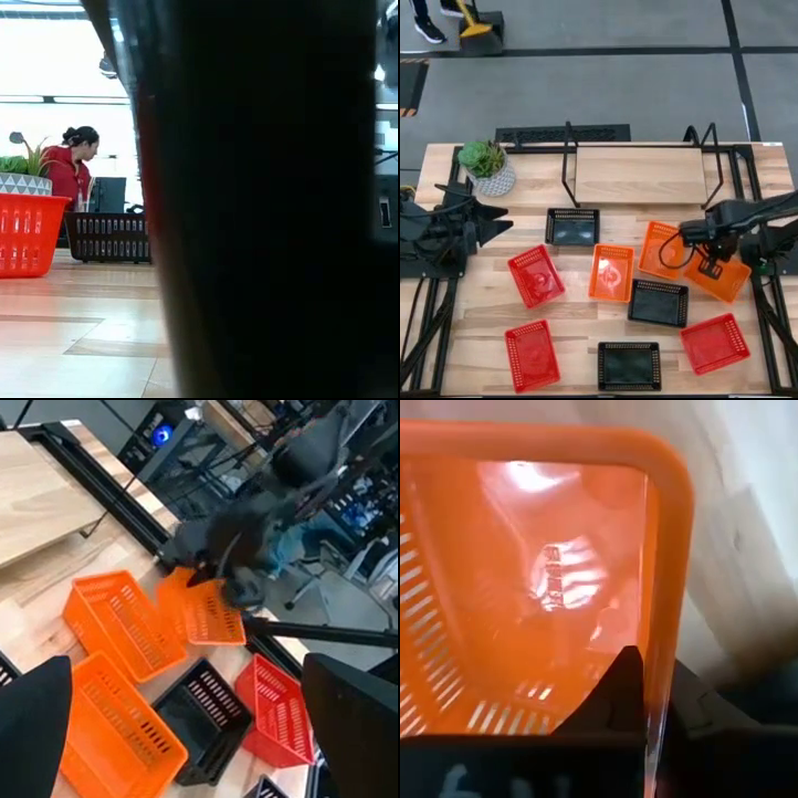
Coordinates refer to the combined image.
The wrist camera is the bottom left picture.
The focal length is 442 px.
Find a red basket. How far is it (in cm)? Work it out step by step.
Position in the image: (272, 710)
Opposite edges: (264, 657), (282, 767)
Span in pixels = √((282 − 264)² + (767 − 657)²) = 111 px
True span ≈ 16.9 cm
Depth = focal length × true span / span in pixels = 442 × 16.9 / 111 = 67.3 cm
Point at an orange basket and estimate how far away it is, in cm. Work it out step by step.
Position in the image: (121, 730)
Opposite edges: (66, 778), (149, 708)
Span in pixels = √((149 − 66)² + (778 − 708)²) = 109 px
True span ≈ 11.6 cm
Depth = focal length × true span / span in pixels = 442 × 11.6 / 109 = 47.0 cm
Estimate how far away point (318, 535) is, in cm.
347.6
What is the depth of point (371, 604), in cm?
389.5
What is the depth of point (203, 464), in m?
3.027
